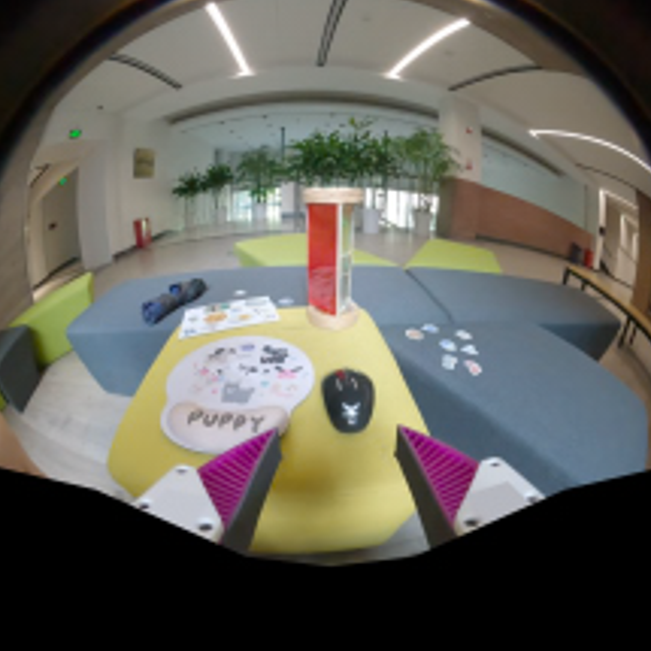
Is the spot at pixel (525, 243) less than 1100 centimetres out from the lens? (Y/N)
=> Y
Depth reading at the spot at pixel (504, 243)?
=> Depth: 465 centimetres.
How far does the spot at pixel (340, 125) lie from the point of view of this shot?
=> It's about 473 centimetres away.
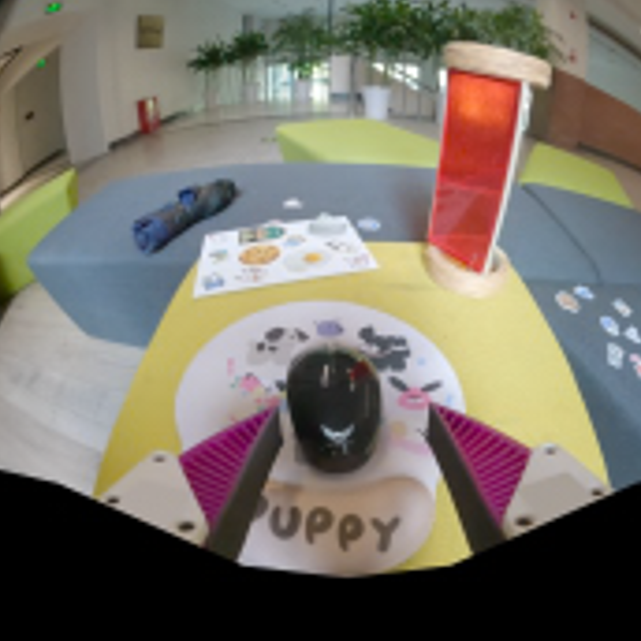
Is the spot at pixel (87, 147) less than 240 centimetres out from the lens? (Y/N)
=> N
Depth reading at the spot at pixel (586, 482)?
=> Depth: 6 centimetres.
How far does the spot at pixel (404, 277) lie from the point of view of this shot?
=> It's about 36 centimetres away.
